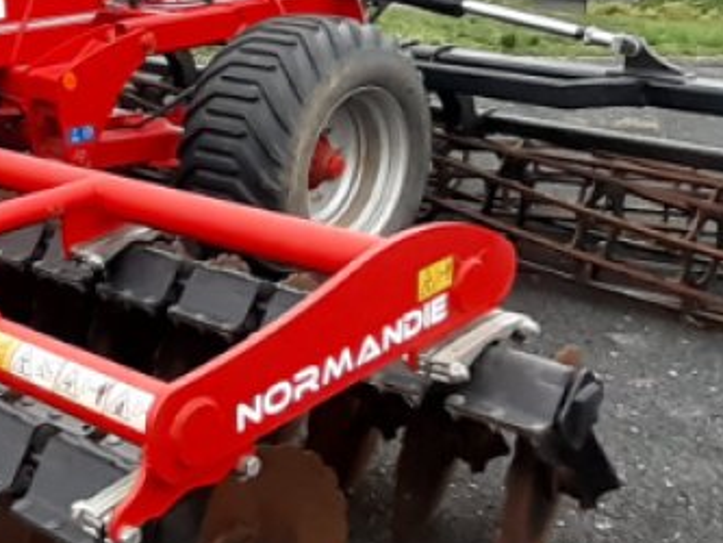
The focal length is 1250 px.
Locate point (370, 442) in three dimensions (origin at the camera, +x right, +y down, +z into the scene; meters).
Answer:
(0.02, 0.45, 3.35)

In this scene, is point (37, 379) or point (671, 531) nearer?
point (37, 379)

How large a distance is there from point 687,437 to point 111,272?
190 cm

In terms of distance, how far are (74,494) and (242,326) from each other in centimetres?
96

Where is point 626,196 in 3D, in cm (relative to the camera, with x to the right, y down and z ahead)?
(113, -32, 565)

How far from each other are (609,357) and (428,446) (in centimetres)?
162

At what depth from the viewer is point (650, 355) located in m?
4.72

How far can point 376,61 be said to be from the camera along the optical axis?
4.63 meters

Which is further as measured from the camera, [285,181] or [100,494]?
[285,181]

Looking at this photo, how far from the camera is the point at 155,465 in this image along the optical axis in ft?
7.19

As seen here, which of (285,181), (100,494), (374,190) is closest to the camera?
(100,494)

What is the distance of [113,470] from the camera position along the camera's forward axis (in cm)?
229

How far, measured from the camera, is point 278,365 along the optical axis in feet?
7.99

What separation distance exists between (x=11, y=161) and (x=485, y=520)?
1.66 m

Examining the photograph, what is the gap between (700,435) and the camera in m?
4.11

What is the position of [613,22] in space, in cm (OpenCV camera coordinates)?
(289, -290, 1523)

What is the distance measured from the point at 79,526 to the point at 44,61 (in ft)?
8.51

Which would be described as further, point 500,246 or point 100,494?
point 500,246

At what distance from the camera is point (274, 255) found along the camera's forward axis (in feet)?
9.87

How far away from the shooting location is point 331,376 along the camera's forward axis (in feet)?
8.54

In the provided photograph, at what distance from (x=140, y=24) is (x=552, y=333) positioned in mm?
1940

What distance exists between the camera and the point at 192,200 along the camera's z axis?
3142 mm

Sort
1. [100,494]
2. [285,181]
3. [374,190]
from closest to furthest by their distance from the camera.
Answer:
[100,494] < [285,181] < [374,190]
